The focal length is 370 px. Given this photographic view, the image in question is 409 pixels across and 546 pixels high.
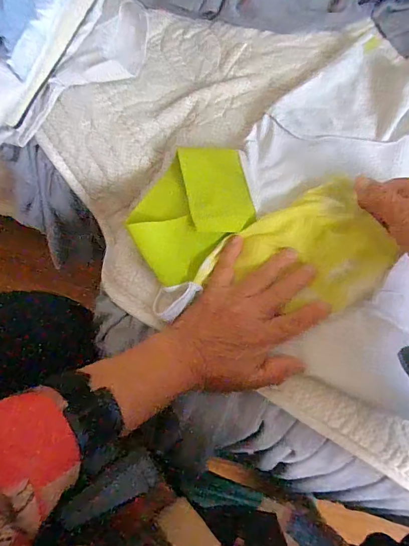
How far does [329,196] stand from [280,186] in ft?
0.162

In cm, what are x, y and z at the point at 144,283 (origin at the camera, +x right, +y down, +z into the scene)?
(-5.8, 1.0, 35.7)

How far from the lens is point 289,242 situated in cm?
36.0

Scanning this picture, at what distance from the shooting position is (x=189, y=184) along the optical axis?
0.388 m

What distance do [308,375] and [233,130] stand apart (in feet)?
0.914

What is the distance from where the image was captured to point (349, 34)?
1.436 feet

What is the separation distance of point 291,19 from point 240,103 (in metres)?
0.123

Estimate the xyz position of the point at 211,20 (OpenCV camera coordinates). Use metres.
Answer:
(0.008, -0.309, 0.459)

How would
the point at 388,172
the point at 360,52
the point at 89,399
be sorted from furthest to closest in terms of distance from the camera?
the point at 360,52 > the point at 388,172 > the point at 89,399

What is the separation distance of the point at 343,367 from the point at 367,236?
0.125 meters

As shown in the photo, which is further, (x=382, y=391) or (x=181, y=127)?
(x=181, y=127)

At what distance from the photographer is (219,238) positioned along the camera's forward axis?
1.204 ft

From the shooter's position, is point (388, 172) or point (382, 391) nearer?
point (382, 391)

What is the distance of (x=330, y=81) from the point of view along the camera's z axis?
0.423 metres

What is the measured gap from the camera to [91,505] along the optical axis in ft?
0.835

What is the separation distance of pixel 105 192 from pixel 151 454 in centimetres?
29.0

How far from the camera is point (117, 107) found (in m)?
0.429

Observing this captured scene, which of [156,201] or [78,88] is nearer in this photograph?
[156,201]

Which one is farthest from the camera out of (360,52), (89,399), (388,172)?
(360,52)

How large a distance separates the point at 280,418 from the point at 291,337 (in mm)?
77

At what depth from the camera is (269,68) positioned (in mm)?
440

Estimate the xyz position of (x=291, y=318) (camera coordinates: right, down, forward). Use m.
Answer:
(0.080, 0.042, 0.344)

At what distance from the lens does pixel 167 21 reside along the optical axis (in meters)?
0.462
